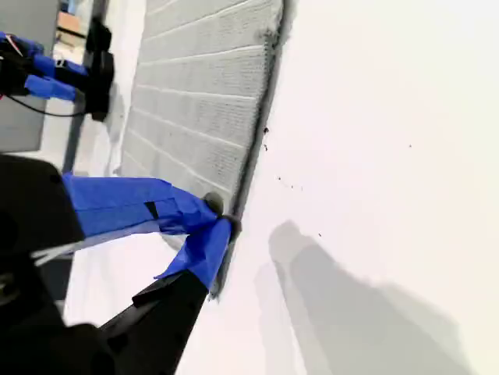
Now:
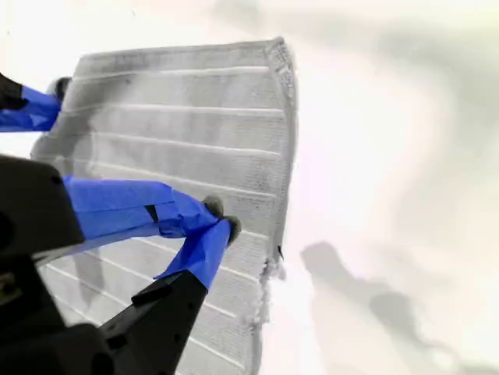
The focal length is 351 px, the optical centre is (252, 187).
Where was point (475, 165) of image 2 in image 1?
out of view
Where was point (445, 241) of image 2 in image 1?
out of view
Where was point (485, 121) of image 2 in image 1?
out of view
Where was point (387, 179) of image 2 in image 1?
out of view
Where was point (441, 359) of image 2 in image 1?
out of view
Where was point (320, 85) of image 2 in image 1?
out of view
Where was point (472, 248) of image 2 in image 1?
out of view
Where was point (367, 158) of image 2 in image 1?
out of view
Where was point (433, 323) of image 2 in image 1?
out of view
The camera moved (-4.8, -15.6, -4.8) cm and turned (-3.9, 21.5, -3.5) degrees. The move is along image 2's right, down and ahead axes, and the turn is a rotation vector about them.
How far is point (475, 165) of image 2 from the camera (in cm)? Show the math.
Same point in image 1: out of view, so can't triangulate
Depth ≈ 13.7 cm
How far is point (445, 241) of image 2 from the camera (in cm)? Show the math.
Same point in image 1: out of view, so can't triangulate
Depth ≈ 14.3 cm
